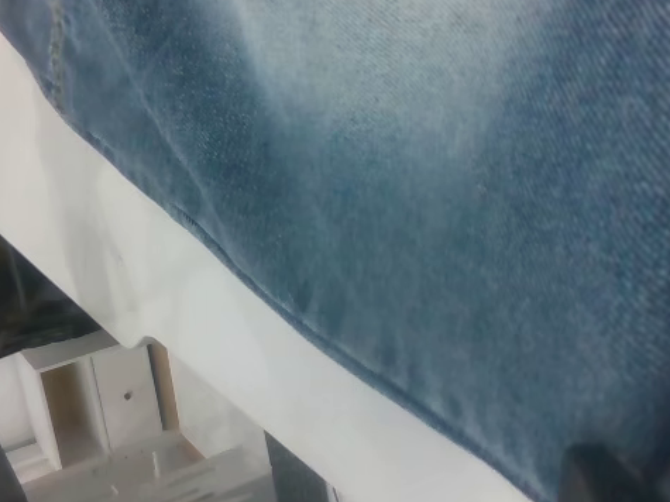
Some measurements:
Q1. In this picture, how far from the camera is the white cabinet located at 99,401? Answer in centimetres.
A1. approx. 340.1 cm

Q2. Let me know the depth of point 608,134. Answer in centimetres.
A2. approx. 15.3 cm

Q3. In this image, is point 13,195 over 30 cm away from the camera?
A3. yes

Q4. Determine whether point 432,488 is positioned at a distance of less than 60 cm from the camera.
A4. yes

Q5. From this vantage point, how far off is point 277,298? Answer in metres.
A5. approx. 0.266 m

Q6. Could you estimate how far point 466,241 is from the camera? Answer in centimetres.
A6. approx. 19.2 cm

